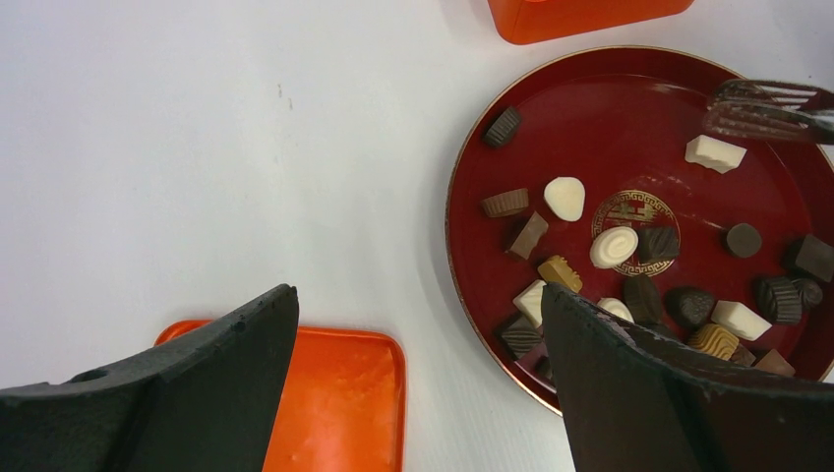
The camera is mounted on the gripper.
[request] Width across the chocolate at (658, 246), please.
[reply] 0.030 m.
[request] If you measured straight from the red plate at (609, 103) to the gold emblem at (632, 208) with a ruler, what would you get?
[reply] 0.093 m.
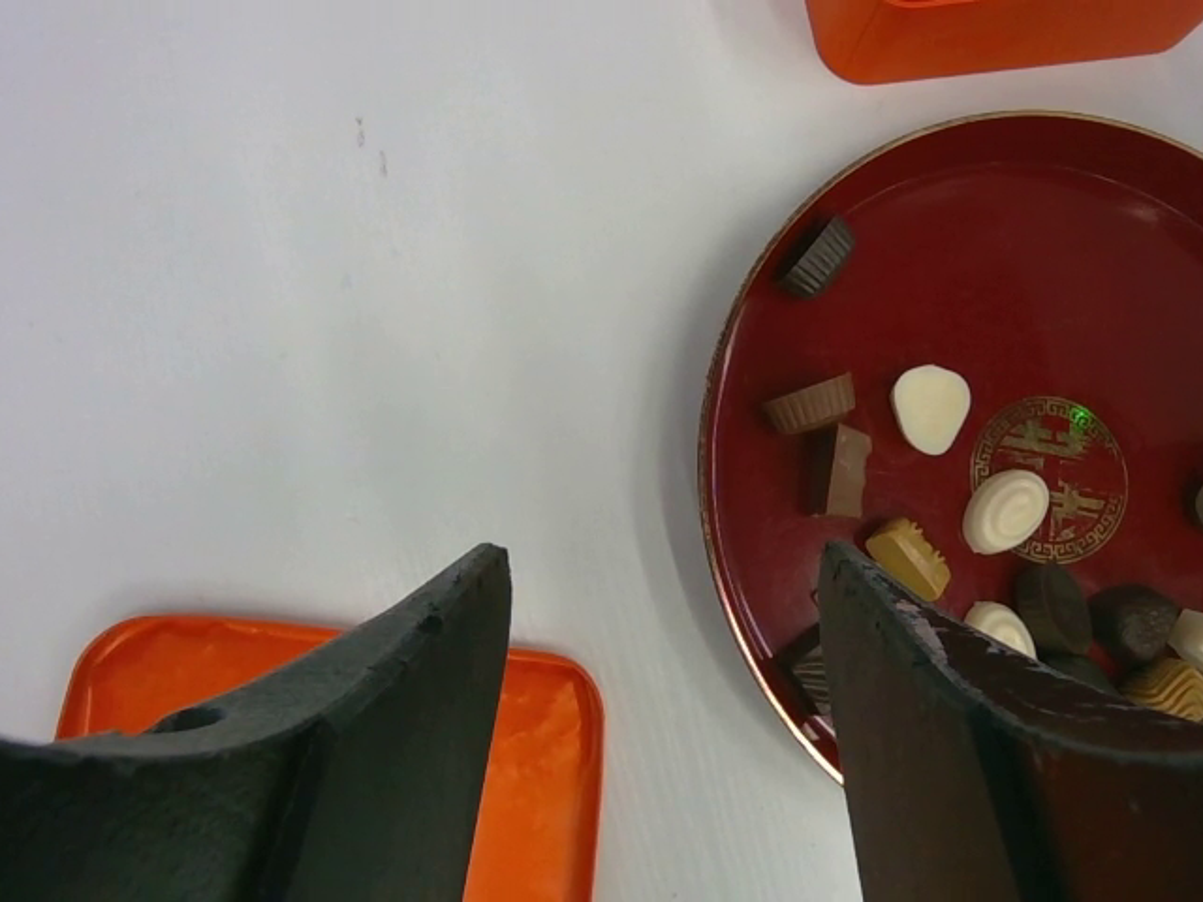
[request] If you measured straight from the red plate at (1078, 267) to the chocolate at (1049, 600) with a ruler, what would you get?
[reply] 0.146 m.
